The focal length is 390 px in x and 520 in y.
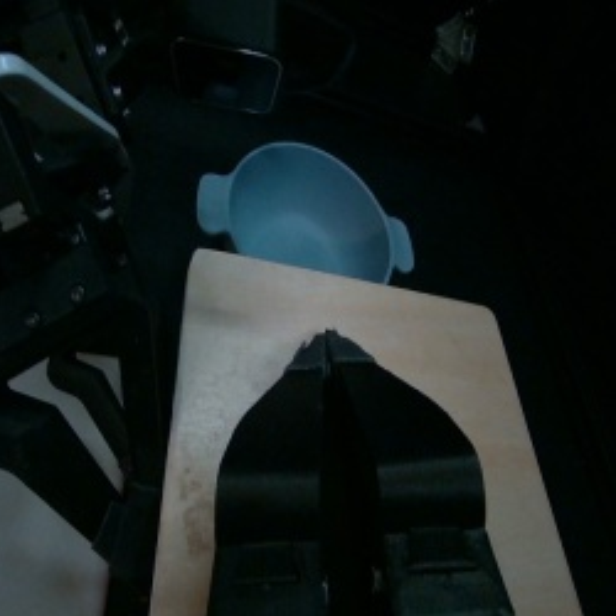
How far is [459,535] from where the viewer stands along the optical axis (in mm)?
72

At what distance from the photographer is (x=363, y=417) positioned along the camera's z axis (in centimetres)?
9.0

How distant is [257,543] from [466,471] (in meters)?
0.041

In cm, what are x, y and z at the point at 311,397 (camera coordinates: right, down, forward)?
(0.1, 1.7, 9.7)

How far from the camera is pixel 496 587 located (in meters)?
0.067

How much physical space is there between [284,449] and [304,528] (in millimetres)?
12

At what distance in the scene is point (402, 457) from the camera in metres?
0.076

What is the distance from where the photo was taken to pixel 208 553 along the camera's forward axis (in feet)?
0.369

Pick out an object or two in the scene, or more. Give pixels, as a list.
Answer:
- blue-grey bowl (306,210)

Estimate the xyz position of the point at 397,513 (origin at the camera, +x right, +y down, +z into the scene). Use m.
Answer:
(0.017, 0.029, 0.071)

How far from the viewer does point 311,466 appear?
0.243 feet

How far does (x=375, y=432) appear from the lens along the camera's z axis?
0.275ft

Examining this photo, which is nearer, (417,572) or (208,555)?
(417,572)

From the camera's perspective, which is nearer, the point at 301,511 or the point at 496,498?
the point at 301,511

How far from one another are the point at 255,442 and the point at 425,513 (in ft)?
0.114

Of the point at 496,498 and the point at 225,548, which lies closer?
the point at 225,548

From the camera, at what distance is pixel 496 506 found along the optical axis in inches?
5.89
